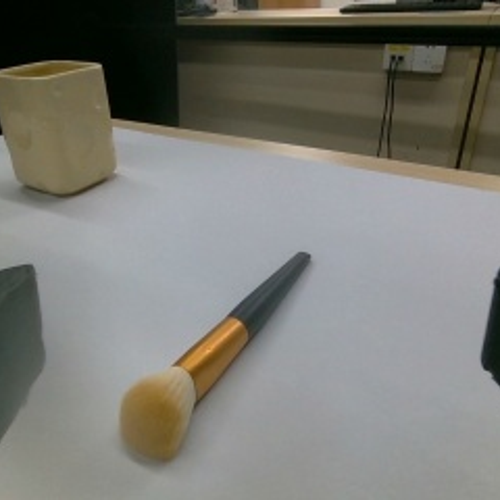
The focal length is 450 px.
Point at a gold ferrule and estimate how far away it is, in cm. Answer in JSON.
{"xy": [209, 357], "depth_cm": 20.9}
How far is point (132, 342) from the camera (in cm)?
24.5
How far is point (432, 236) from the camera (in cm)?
32.9
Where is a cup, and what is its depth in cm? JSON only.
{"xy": [51, 94], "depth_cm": 37.8}
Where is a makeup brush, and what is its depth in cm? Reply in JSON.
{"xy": [161, 401], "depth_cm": 18.0}
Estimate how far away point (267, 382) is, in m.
0.216
